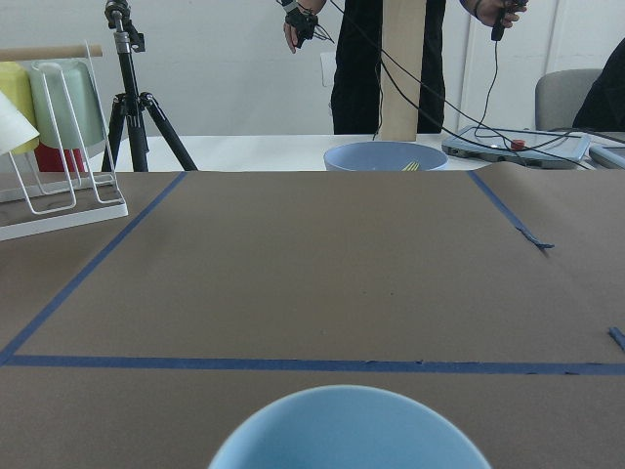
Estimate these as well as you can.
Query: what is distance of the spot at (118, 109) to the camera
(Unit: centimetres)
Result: 79.7 centimetres
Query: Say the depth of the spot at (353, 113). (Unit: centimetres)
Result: 137.8 centimetres
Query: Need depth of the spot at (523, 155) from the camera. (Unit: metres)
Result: 0.964 metres
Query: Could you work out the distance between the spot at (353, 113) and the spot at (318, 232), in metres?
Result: 0.998 metres
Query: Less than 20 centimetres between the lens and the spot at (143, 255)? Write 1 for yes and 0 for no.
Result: 0
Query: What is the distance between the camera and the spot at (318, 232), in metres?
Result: 0.458 metres
